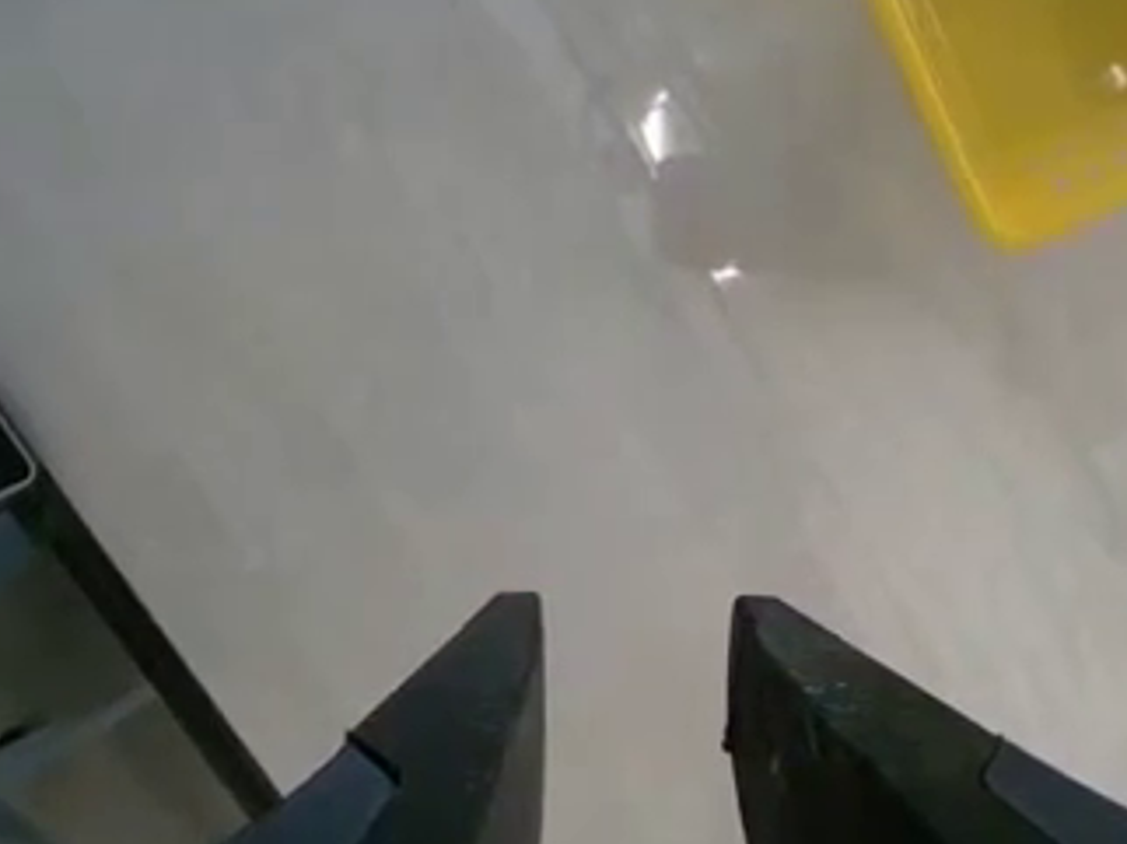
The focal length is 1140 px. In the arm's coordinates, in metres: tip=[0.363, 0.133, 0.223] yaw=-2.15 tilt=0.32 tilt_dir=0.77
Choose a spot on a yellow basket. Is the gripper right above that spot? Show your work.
Yellow basket: pixel (1086, 103)
Going straight down, the gripper lands at: (839, 313)
Error right in the picture ≈ 0.056 m
Error up in the picture ≈ 0.055 m
Picture right, in the arm's axes = (cos(yaw), sin(yaw)) = (cos(-2.15), sin(-2.15)) = (-0.547, -0.837)
Picture up, in the arm's axes = (-sin(yaw), cos(yaw)) = (0.837, -0.547)
Move = error right × picture right + error up × picture up = 0.056 × (-0.547, -0.837) + 0.055 × (0.837, -0.547) = (0.015, -0.077) m
Goal = tip + move = (0.363, 0.133) + (0.015, -0.077) = (0.378, 0.056) m
Length of the move = √(0.015² + (-0.077)²) = 0.078 m
Lined up (within 0.02 m)? 0.078 ≥ 0.02, so no
